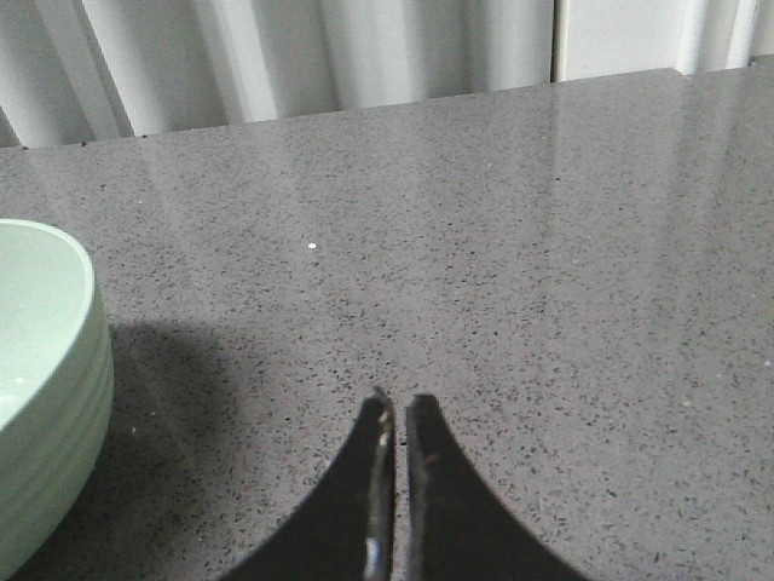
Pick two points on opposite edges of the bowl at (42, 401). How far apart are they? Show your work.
Actual size: about 12.6 cm
Edges: (56, 229), (56, 527)
Apparent size = 527 - 229 = 298 px
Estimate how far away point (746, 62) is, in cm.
58.4
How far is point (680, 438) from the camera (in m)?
0.259
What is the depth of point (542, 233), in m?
0.399
